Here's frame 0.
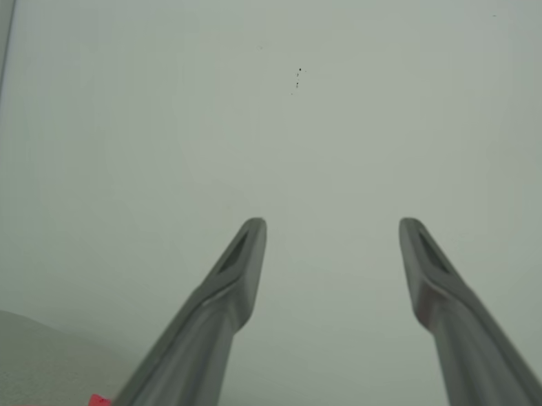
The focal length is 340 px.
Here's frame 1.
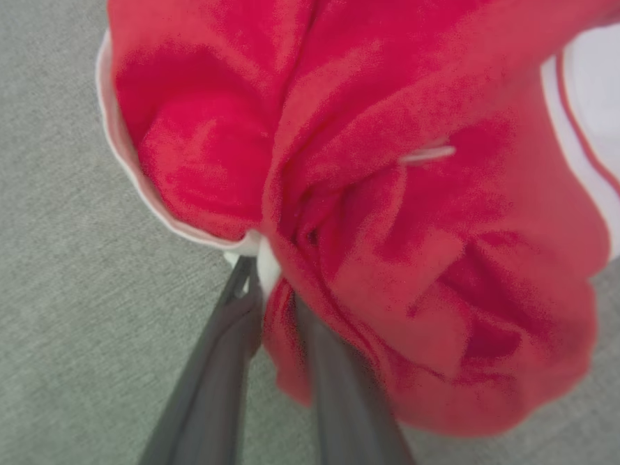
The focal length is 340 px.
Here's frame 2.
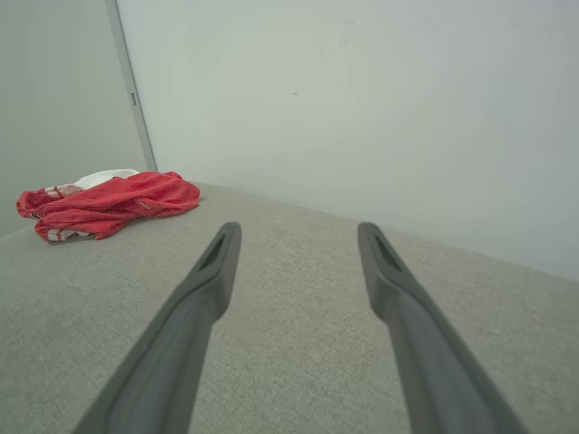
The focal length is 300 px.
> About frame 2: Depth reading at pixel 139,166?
About 101 cm.
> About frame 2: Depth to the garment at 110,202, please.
40 cm.
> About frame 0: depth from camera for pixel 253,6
65 cm, roughly.
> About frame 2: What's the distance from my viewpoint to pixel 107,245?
39 cm or so.
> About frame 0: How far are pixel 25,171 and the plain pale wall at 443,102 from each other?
approx 98 cm
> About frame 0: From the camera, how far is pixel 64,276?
Pixel 64,276 sits about 86 cm away.
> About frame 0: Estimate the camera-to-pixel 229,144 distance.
Estimated at 67 cm.
